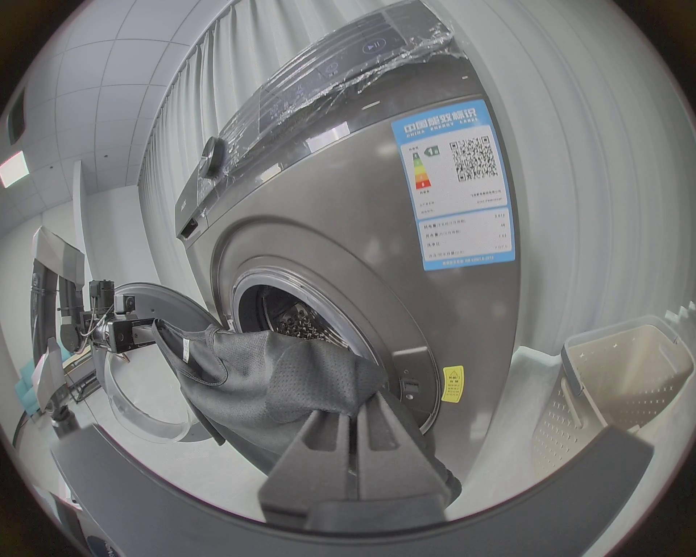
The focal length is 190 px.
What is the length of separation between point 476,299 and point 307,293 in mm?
166

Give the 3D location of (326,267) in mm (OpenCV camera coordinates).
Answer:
(-22, -11, 188)

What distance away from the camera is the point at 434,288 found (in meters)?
0.136

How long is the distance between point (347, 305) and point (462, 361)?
0.409ft

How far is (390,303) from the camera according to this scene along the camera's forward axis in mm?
164

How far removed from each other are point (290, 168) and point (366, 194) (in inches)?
3.14

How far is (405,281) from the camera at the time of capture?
14.6cm

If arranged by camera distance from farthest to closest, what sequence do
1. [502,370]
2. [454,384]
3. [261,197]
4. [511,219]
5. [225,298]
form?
1. [225,298]
2. [261,197]
3. [454,384]
4. [502,370]
5. [511,219]

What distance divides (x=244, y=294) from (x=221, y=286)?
0.291 ft

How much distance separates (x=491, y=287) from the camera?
0.377 feet

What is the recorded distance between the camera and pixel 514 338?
11.6 cm

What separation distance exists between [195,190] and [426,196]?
0.355m

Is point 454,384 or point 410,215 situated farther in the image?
point 454,384

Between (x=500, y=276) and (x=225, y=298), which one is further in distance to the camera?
(x=225, y=298)

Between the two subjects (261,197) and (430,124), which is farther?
(261,197)

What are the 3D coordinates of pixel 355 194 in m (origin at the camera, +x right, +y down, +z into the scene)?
(0.006, -0.064, 0.138)

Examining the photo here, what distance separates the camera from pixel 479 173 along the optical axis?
94 mm

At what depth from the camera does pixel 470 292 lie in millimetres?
124

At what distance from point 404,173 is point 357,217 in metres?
0.048

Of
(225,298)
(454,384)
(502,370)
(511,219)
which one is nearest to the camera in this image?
(511,219)

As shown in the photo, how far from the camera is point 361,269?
0.166 meters

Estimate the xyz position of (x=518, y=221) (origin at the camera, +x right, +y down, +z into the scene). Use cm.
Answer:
(11.2, -3.7, 9.4)

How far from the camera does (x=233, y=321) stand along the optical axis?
0.351 m
